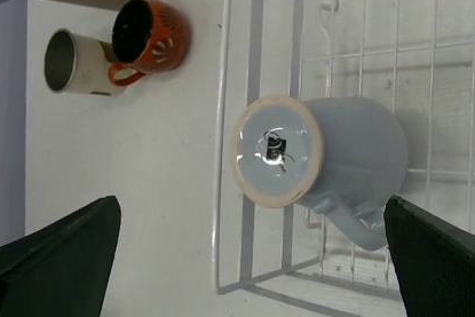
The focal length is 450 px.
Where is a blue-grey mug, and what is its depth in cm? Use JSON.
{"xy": [331, 156], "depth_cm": 24.8}
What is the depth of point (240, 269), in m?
0.316
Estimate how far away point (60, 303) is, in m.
0.101
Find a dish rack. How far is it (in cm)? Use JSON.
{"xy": [461, 16], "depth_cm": 33.2}
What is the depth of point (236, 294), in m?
0.458
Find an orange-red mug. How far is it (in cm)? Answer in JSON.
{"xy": [150, 41], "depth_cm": 46.6}
